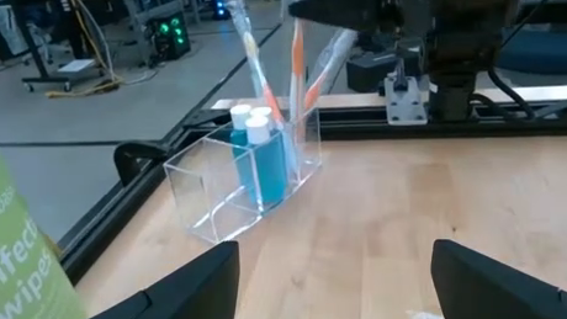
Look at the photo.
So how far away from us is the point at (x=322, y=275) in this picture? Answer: 32.6 cm
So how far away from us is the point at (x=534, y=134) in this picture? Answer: 48.4 cm
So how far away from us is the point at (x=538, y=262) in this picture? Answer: 30.7 cm
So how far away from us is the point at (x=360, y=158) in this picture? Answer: 49.0 cm
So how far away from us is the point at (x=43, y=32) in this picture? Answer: 418.5 cm
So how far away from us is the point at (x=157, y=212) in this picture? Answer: 44.0 cm
